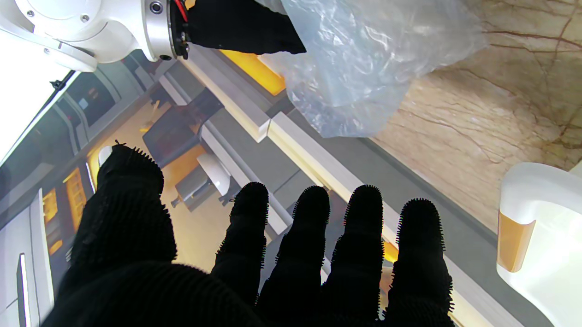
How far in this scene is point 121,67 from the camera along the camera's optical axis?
973 millimetres

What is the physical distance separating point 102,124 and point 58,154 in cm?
20.8

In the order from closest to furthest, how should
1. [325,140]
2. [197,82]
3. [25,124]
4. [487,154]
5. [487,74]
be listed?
[487,74] → [487,154] → [325,140] → [197,82] → [25,124]

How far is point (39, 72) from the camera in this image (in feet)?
3.204

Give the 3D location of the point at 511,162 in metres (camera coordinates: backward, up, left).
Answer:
(-0.263, 0.001, -0.226)

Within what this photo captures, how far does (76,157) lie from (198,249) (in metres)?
0.641

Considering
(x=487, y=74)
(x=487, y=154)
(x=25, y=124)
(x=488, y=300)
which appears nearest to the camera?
(x=487, y=74)

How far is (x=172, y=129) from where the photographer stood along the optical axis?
75.1 cm

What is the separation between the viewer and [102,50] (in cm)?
27.6

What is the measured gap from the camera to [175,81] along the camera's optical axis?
836 mm

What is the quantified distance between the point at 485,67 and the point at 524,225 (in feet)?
0.421

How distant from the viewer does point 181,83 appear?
82.3 cm

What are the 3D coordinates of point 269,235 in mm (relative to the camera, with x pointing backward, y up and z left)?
(-535, -155, 47)

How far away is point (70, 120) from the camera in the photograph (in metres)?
0.944

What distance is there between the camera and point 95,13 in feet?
0.775

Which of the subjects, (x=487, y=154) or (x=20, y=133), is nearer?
(x=487, y=154)

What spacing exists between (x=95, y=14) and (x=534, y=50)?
0.355 meters

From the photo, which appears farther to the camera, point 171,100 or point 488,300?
point 171,100

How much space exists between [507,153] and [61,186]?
3.724ft

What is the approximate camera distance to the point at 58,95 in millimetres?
1048

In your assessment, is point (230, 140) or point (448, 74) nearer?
point (448, 74)

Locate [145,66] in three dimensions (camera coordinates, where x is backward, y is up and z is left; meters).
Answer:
(-0.926, 0.361, 0.540)

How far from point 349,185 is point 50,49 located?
0.490m
